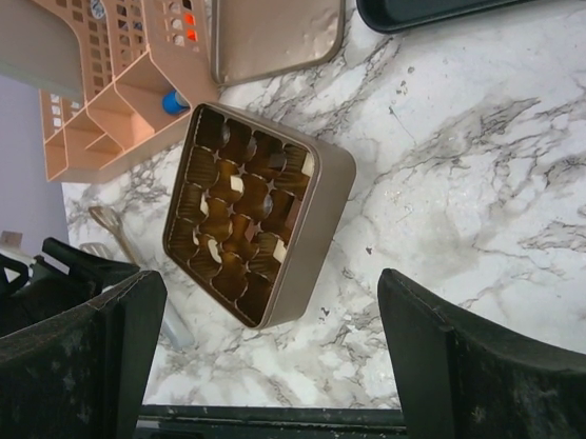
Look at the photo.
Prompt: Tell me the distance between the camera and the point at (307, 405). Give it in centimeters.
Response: 42.0 centimetres.

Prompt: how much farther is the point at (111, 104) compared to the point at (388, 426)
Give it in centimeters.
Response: 18.2 centimetres.

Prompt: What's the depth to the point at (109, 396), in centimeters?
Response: 10.1 centimetres.

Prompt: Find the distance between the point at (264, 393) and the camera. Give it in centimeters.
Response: 46.0 centimetres.

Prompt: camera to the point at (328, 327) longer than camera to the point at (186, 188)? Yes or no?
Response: No.

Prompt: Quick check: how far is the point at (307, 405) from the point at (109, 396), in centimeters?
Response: 35.6 centimetres.

